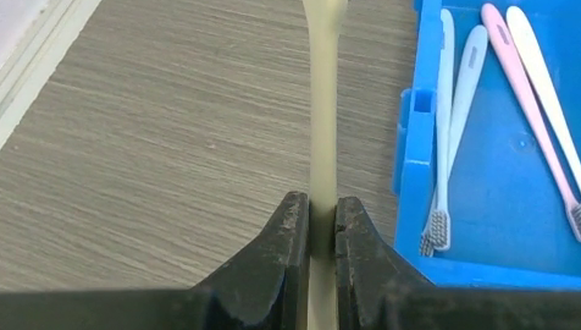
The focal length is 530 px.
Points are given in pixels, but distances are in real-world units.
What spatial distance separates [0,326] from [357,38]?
14.69 inches

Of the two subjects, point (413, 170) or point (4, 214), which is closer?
point (413, 170)

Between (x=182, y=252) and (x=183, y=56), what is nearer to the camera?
(x=182, y=252)

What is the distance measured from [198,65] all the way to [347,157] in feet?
0.44

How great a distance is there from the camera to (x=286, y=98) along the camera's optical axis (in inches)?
14.53

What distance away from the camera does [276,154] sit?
0.35 m

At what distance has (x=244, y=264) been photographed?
0.10 meters

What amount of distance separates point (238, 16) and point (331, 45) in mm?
317

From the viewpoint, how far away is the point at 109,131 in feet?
1.23

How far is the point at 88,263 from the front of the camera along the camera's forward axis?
33.2 cm

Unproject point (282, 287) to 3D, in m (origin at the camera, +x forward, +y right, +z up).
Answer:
(0.088, -0.001, -0.020)

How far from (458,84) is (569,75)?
0.261ft

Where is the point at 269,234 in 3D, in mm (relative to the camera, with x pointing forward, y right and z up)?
(114, -4, -15)

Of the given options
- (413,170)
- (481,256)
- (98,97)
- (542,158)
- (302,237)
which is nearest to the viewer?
(302,237)

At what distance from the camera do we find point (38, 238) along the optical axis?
0.34m

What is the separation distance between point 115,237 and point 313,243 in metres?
0.24

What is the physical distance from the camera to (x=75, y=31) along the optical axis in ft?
1.39

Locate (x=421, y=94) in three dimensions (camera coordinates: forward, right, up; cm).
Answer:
(23.0, 5.8, 3.1)

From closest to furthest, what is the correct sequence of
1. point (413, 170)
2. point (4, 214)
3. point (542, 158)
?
point (413, 170) < point (542, 158) < point (4, 214)

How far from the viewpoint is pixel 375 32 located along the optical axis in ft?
1.27

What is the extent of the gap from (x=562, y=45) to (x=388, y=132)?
0.469 feet

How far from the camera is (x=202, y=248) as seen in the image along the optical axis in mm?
327
